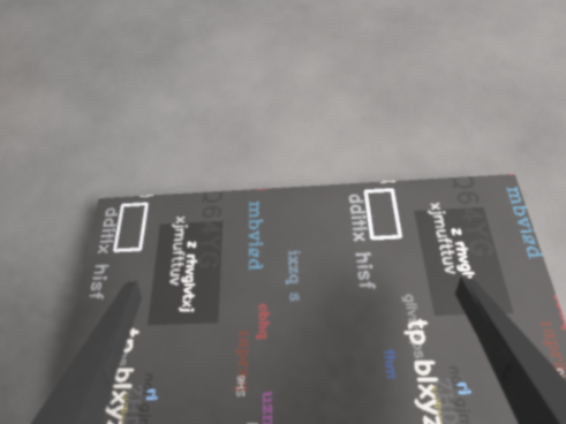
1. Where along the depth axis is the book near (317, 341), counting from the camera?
approx. 6.1in
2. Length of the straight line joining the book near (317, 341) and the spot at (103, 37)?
approx. 9.1in
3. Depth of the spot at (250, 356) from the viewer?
approx. 6.0in
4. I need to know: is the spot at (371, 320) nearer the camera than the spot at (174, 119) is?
yes
